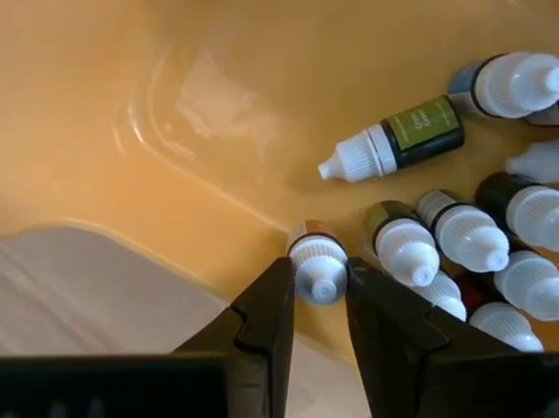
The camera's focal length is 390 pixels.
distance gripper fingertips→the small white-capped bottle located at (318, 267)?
0.7 centimeters
